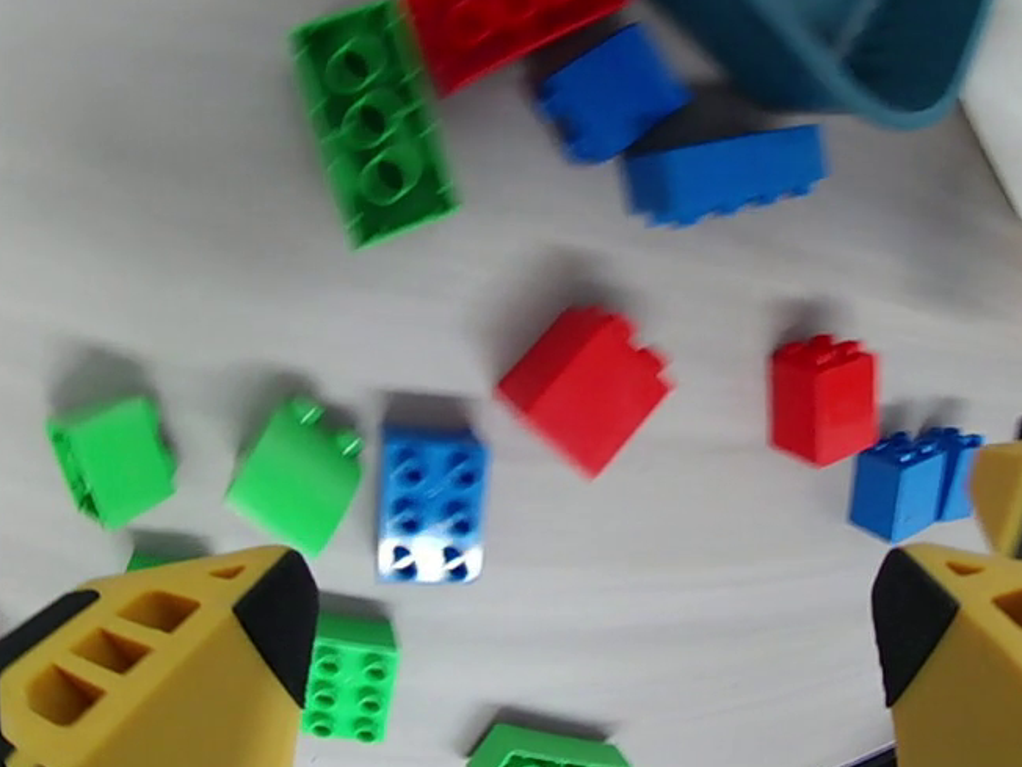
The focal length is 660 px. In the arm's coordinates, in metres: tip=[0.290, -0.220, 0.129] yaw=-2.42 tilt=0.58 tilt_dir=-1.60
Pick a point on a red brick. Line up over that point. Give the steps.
Red brick: pixel (587, 389)
Where the gripper would land: (429, 429)
Offset right in the picture ≈ 0.042 m
Offset up in the picture ≈ 0.013 m
Picture right, in the arm's axes = (cos(yaw), sin(yaw)) = (cos(-2.42), sin(-2.42)) = (-0.751, -0.661)
Picture up, in the arm's axes = (-sin(yaw), cos(yaw)) = (0.661, -0.751)
Move = offset right × picture right + offset up × picture up = 0.042 × (-0.751, -0.661) + 0.013 × (0.661, -0.751) = (-0.023, -0.038) m
New position = tip + move = (0.290, -0.220) + (-0.023, -0.038) = (0.267, -0.258) m
Length of the move = √((-0.023)² + (-0.038)²) = 0.044 m
Lined up to begin with (within 0.02 m)? 0.044 ≥ 0.02, so no
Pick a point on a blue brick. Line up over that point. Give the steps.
Blue brick: pixel (431, 504)
Where the gripper would land: (429, 429)
Offset right in the picture ≈ -0.001 m
Offset up in the picture ≈ -0.023 m
Picture right, in the arm's axes = (cos(yaw), sin(yaw)) = (cos(-2.42), sin(-2.42)) = (-0.751, -0.661)
Picture up, in the arm's axes = (-sin(yaw), cos(yaw)) = (0.661, -0.751)
Move = offset right × picture right + offset up × picture up = -0.001 × (-0.751, -0.661) + (-0.023) × (0.661, -0.751) = (-0.014, 0.018) m
New position = tip + move = (0.290, -0.220) + (-0.014, 0.018) = (0.276, -0.202) m
Length of the move = √((-0.014)² + 0.018²) = 0.023 m
Lined up to begin with (within 0.02 m)? 0.023 ≥ 0.02, so no
